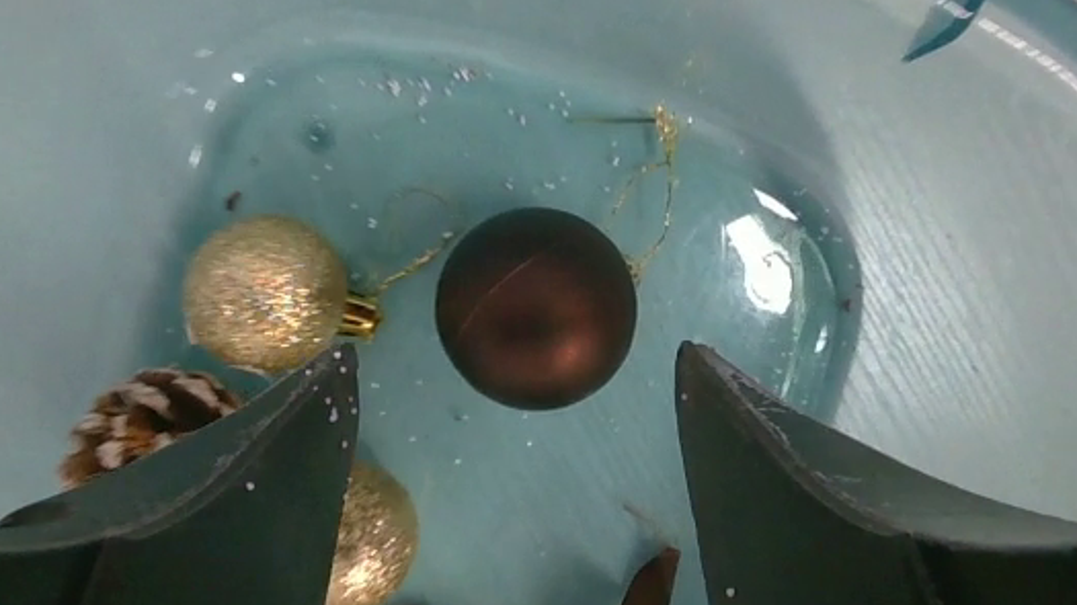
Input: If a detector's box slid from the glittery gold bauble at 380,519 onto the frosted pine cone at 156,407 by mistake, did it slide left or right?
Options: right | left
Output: left
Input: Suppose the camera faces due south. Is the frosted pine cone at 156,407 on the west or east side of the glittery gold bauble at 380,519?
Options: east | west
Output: east
